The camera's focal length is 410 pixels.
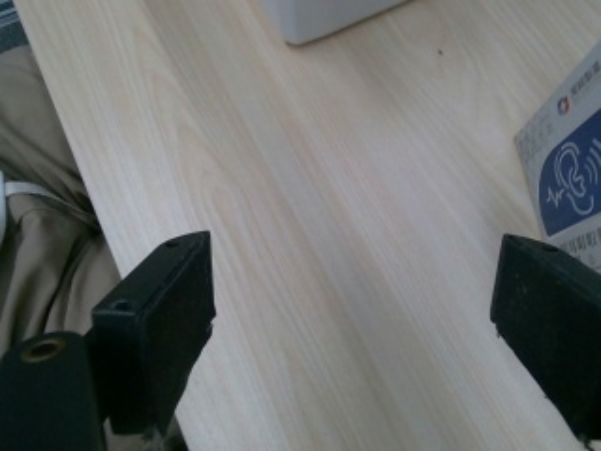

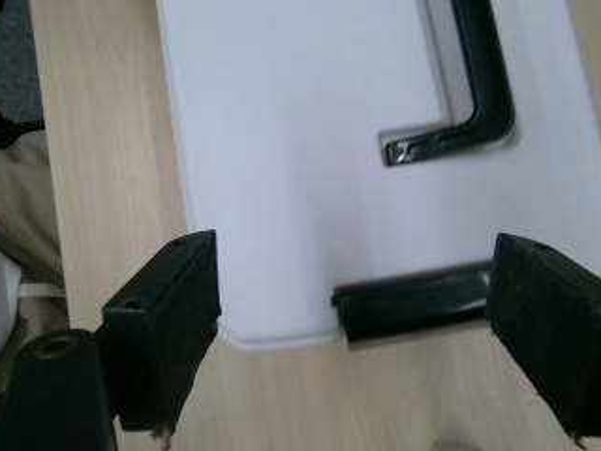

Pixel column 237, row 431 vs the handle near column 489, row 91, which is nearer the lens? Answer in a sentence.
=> The handle near column 489, row 91 sits closer.
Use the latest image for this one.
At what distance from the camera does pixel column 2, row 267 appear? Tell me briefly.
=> Approximately 38.2 centimetres.
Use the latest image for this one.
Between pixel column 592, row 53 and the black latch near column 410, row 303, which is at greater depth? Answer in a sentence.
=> Pixel column 592, row 53 is farther.
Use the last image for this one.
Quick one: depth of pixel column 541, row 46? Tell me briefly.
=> Depth: 17.1 centimetres.
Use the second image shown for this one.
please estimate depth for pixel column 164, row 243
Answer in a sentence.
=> Its depth is about 31.2 centimetres.
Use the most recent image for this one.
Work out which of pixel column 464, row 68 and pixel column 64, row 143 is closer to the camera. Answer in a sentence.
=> Pixel column 464, row 68 is closer.
